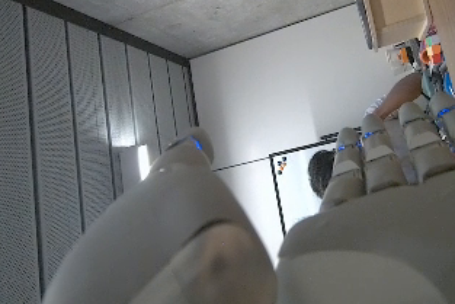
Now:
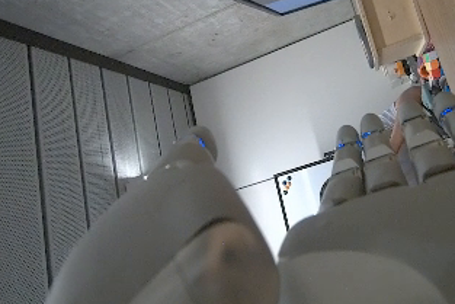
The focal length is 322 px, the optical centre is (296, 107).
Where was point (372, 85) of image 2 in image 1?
[373, 70]
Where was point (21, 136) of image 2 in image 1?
[13, 97]
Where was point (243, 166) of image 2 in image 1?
[239, 144]
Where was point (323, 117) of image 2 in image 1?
[322, 100]
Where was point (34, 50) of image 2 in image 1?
[29, 10]
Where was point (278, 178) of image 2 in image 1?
[273, 157]
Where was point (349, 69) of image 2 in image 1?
[350, 53]
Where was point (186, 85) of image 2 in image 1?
[186, 58]
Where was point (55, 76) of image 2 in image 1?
[51, 39]
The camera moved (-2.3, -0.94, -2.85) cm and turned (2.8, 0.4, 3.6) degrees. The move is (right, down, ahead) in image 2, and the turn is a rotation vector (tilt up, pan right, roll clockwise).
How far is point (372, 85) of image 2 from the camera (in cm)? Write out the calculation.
Same point in image 1: (373, 70)
Lens distortion: small
Corrected for the turn = (373, 70) rotated by (-2.8, -0.4, -3.6) degrees = (368, 81)
Shift in x = 368 − 372 = -4 px, too small to triangulate
Estimated depth ≈ 231.4 cm
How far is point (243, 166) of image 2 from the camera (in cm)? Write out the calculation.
Same point in image 1: (239, 144)
Lens distortion: small, but non-square pixels can throw off triangulation
Estimated depth ≈ 242.1 cm
